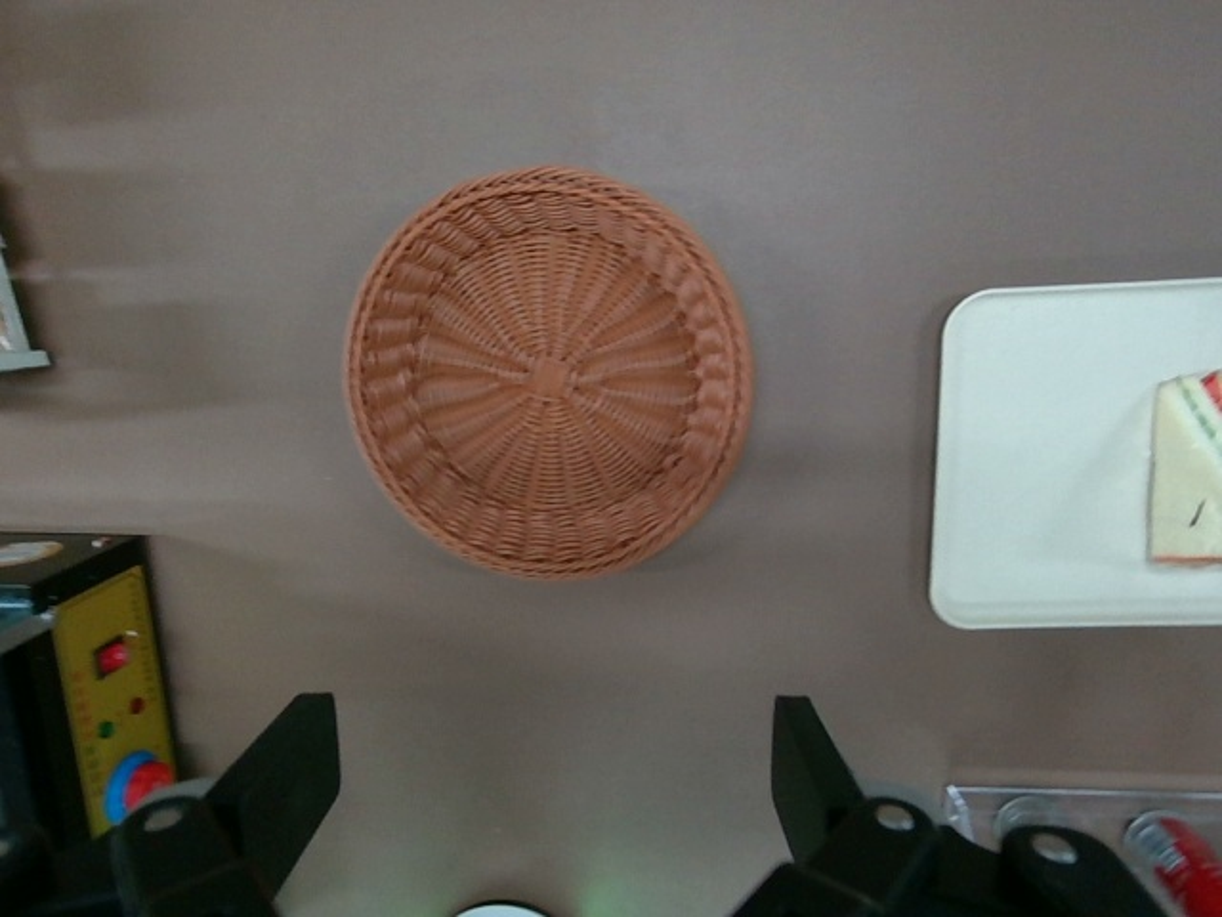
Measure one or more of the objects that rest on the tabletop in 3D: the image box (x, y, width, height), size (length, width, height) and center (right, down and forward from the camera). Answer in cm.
- round wicker basket: [346, 168, 406, 411]; [28.3, 28.3, 6.1]; [-4.5, -5.7, 55.3] cm

